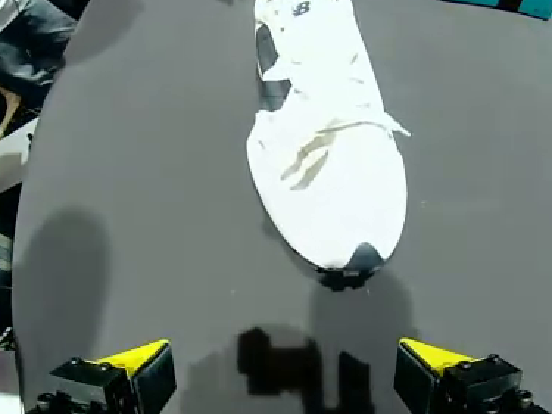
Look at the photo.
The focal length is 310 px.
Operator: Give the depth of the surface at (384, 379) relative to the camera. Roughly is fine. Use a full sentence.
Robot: The surface at (384, 379) is at a depth of 19 cm.
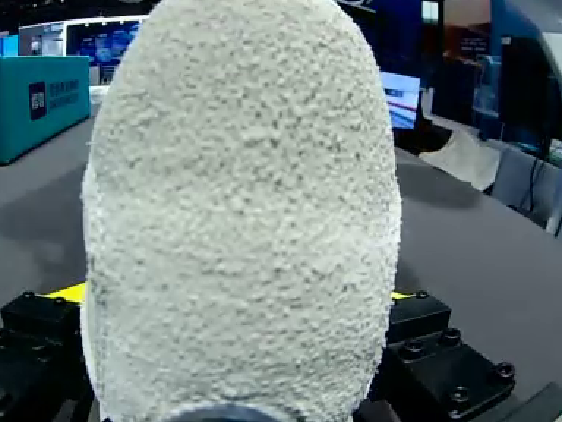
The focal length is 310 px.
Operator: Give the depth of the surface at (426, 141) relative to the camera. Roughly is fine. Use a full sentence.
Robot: The surface at (426, 141) is at a depth of 335 cm.
